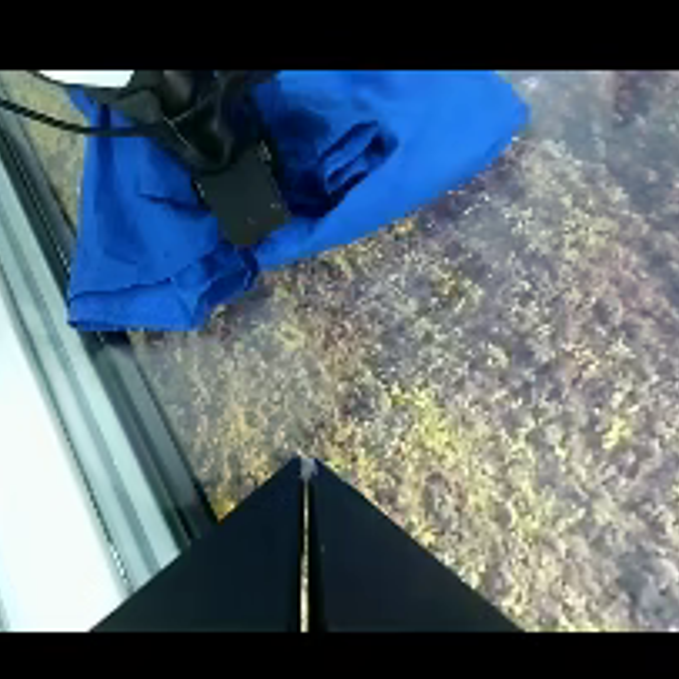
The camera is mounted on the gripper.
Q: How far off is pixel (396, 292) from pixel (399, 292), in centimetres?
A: 0.2cm
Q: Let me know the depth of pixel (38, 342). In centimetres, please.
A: 59.3cm
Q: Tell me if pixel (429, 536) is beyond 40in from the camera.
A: no
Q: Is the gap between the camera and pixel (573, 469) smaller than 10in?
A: no
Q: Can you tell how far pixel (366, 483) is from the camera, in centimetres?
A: 45.2cm
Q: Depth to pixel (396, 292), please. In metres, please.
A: 0.501m
